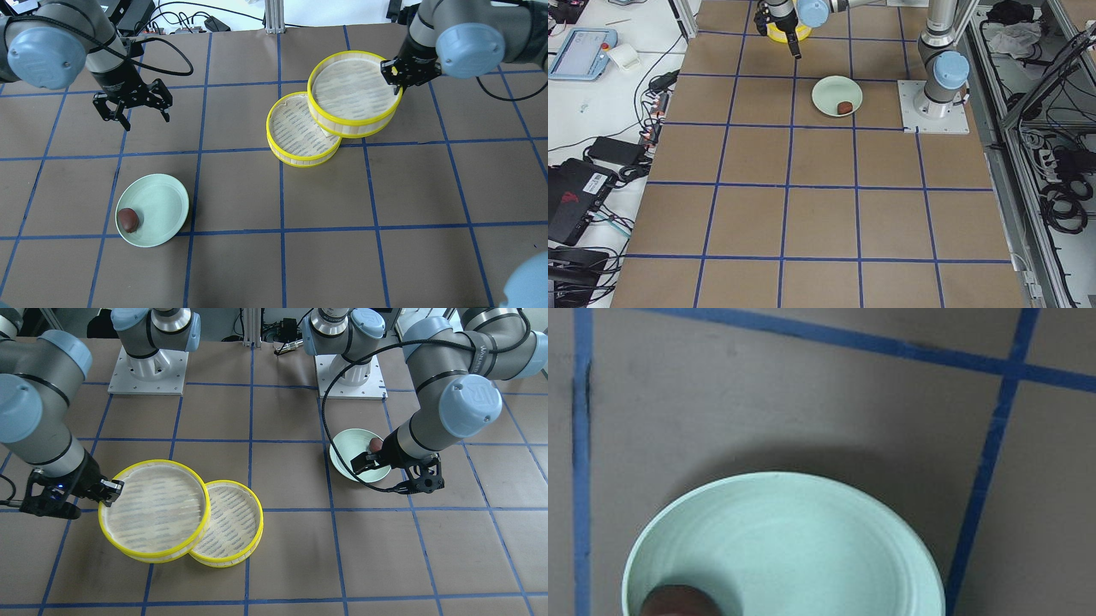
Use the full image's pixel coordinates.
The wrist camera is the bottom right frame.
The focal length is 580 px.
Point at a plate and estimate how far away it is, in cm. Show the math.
Position in the image: (809, 586)
Endpoints: (621, 598), (944, 598)
Size in pixels = 944 - 621 = 323 px
True size: about 19.8 cm
Distance from the camera = focal length * true size / size in pixels = 580 * 19.8 / 323 = 35.6 cm
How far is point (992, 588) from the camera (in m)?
0.388
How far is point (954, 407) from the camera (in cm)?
34.0
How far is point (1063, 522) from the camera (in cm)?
37.0
